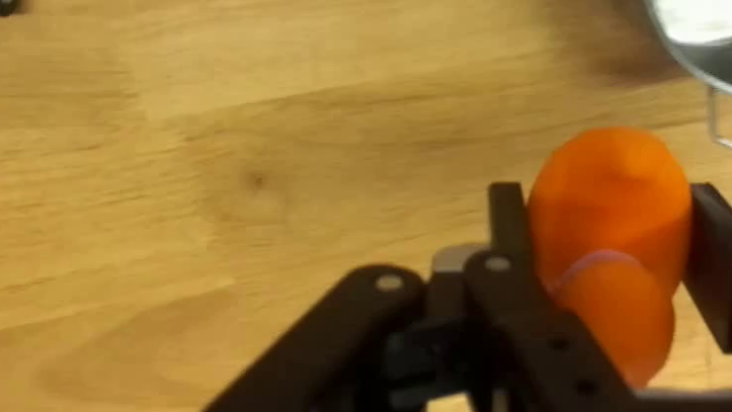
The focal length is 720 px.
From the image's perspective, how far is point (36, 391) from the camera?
1.163ft

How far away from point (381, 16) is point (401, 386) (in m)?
0.185

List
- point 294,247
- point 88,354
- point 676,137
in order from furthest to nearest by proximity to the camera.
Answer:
point 88,354 → point 294,247 → point 676,137

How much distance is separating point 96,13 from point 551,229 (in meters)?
0.207

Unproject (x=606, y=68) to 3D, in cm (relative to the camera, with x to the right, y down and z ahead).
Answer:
(9.5, -5.4, 27.5)

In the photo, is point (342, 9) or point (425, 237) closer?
point (342, 9)

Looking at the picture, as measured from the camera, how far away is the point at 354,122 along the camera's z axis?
0.292 metres

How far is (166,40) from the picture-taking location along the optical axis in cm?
28.4

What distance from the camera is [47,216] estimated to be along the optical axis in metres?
0.319

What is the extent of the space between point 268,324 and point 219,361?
2.9 centimetres

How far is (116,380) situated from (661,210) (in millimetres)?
278

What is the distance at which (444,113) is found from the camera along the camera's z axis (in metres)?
0.288

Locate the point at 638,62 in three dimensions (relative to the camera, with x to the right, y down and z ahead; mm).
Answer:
(108, -57, 274)

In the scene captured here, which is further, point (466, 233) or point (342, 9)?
point (466, 233)

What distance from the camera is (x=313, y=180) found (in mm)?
304

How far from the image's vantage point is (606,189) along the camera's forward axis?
0.146 m

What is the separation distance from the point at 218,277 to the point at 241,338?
3.2 cm

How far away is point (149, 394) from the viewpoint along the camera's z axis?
0.352m

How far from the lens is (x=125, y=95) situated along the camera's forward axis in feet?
0.966

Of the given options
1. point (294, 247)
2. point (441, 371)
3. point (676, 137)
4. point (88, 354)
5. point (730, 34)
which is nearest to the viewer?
point (441, 371)

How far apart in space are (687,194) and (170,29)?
0.205 metres

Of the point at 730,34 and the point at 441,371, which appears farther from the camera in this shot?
the point at 730,34

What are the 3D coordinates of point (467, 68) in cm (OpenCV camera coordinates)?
(4.0, -5.4, 28.0)
